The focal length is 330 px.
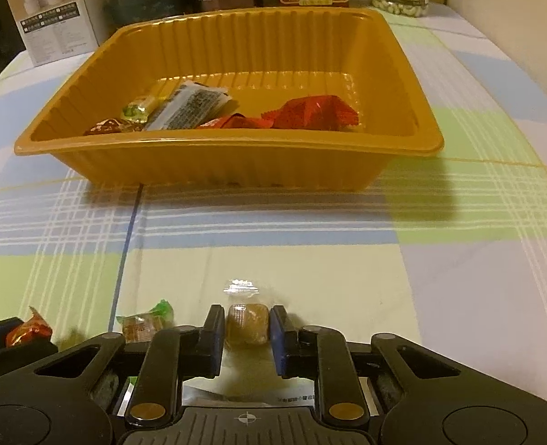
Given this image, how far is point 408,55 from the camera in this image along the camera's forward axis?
0.350 meters

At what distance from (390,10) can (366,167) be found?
0.412 m

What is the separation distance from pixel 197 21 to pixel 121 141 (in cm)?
19.8

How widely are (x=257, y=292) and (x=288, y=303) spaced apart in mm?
18

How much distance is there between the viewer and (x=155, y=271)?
0.643ft

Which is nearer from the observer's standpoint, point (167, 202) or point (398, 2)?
point (167, 202)

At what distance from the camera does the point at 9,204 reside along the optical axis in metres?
0.237

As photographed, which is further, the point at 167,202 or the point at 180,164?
the point at 167,202

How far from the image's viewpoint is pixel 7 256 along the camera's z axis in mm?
205

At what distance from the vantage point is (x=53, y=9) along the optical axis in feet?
1.136

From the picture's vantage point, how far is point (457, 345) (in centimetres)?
15.8

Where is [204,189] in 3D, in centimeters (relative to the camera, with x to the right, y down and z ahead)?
(-4.8, -2.3, 23.2)

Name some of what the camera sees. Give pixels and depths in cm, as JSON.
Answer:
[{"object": "silver-black pack", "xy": [189, 105], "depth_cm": 25.8}, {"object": "green-yellow candy", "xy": [137, 109], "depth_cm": 27.9}, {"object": "red pack", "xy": [311, 112], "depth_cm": 21.8}]

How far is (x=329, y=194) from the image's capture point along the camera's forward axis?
0.735 feet

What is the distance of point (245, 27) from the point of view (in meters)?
0.293

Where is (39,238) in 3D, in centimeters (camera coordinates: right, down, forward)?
(-17.9, 1.1, 21.5)

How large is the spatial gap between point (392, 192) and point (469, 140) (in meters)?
0.108

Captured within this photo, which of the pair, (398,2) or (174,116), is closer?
(174,116)
